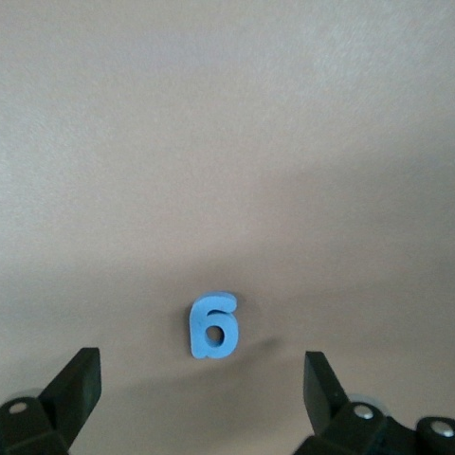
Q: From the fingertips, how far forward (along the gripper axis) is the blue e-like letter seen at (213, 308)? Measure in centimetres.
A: 1.4 centimetres.
